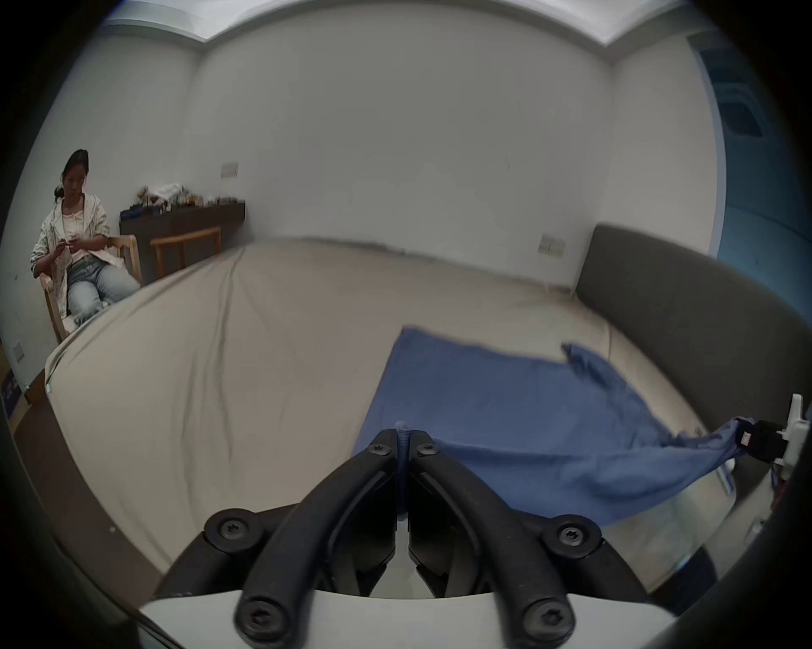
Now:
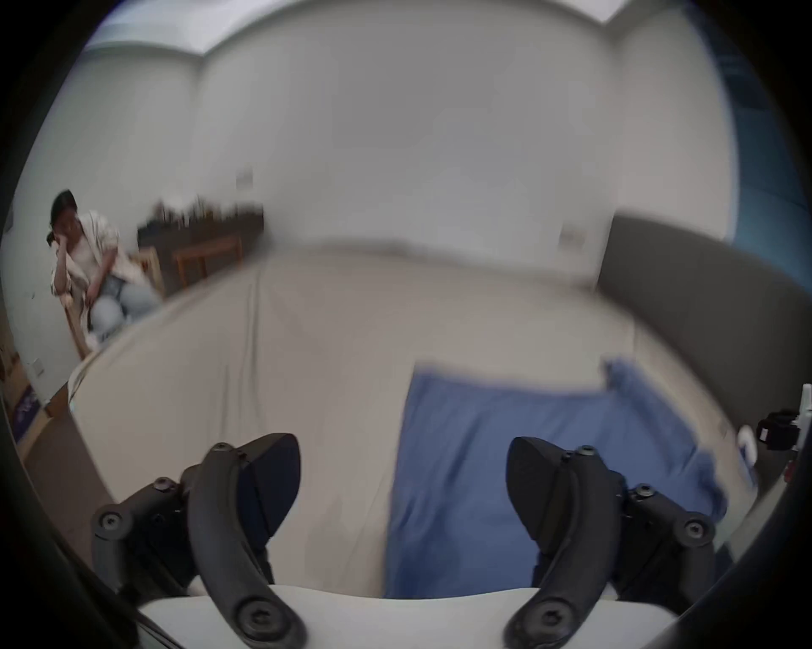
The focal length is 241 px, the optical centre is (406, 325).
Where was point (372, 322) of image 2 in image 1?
[342, 316]
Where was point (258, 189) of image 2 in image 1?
[240, 180]
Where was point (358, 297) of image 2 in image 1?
[332, 291]
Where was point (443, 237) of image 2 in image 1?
[423, 238]
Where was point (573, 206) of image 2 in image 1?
[554, 214]
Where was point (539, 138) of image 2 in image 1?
[525, 145]
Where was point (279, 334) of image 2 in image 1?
[249, 323]
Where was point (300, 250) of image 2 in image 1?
[279, 243]
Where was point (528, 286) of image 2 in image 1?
[505, 290]
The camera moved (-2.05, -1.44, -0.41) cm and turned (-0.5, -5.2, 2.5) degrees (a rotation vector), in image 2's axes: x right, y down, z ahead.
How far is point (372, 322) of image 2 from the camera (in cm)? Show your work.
Same point in image 1: (342, 316)
Lens distortion: small
Corrected for the turn = (342, 316) rotated by (0.5, 5.2, -2.5) degrees = (365, 316)
Parallax in x = 365 - 372 = -7 px, too small to triangulate
Estimated depth: about 65.1 cm
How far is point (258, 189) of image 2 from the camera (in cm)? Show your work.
Same point in image 1: (240, 180)
Lens distortion: too large to triangulate
Estimated depth: about 131.1 cm
